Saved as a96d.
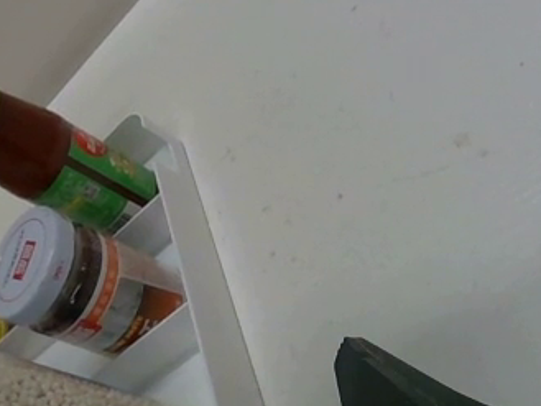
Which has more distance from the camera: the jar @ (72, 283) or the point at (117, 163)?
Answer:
point at (117, 163)
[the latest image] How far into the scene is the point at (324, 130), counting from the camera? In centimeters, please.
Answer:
35.5
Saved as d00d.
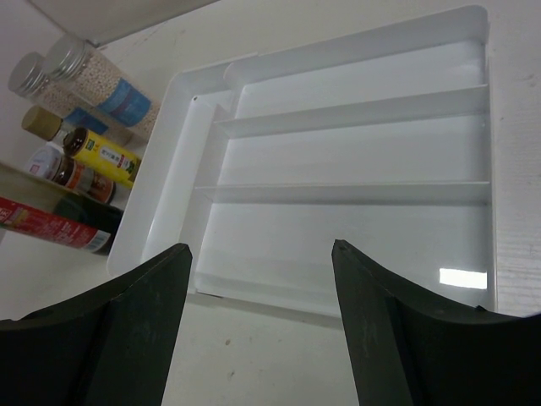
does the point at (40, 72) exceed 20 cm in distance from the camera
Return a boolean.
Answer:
true
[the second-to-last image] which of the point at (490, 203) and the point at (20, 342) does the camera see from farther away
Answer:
point at (20, 342)
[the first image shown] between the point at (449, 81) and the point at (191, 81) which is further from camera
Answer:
point at (191, 81)
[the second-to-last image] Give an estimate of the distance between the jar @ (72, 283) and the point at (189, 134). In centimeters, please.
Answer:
16.4
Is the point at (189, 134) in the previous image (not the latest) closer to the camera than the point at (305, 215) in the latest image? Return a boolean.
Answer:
false
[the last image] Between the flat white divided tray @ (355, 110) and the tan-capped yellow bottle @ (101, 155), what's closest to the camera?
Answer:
flat white divided tray
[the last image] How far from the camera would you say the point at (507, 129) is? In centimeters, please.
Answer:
25.7
